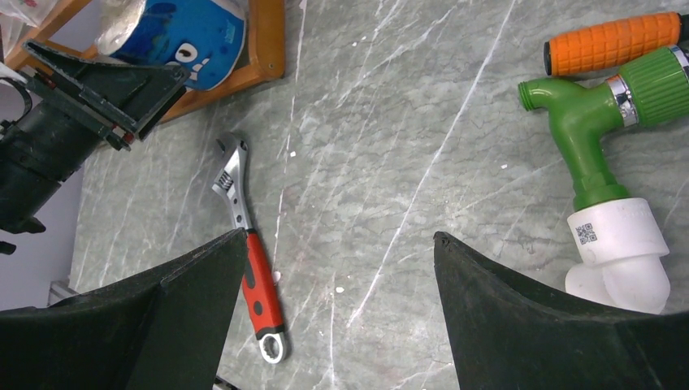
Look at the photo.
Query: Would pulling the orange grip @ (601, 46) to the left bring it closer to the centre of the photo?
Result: Yes
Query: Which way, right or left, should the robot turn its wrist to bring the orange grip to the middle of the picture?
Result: Right
